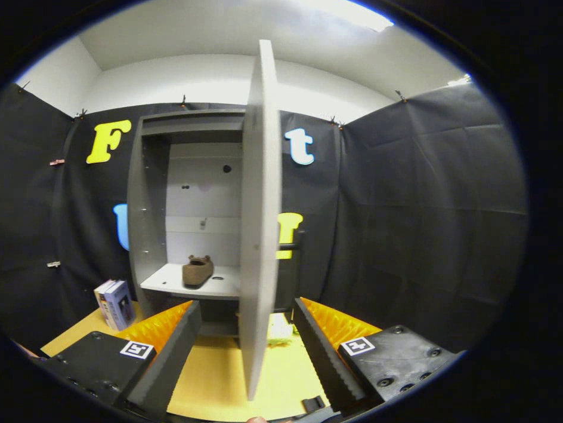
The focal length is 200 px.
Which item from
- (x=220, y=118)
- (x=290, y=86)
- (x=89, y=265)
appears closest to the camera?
(x=220, y=118)

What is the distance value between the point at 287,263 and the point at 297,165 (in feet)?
2.034

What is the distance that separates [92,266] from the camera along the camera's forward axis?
0.648m

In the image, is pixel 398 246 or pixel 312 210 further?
pixel 312 210

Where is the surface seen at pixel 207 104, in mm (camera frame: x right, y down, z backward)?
(-379, -697, -881)

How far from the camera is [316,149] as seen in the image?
1082 millimetres

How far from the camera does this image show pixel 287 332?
1.923 ft

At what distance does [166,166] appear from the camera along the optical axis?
2.223 ft

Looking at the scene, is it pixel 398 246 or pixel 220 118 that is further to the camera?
pixel 398 246

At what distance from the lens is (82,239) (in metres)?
0.609

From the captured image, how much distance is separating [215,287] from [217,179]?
0.476m

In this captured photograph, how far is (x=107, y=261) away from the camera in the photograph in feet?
2.287

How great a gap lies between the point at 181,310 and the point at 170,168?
2.491ft

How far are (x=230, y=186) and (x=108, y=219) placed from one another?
0.686m

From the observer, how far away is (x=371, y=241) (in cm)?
90.4

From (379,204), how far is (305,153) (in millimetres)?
500

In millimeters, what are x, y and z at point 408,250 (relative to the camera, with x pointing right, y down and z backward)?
(560, 176, -700)

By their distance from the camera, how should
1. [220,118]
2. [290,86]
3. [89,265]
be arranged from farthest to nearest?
1. [290,86]
2. [89,265]
3. [220,118]

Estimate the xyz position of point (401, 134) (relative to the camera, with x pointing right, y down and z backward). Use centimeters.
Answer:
(58.4, -41.3, -72.3)

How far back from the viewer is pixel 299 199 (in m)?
1.062

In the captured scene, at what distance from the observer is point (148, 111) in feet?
2.407

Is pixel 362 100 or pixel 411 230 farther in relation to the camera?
pixel 362 100

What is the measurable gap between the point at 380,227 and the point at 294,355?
734 millimetres
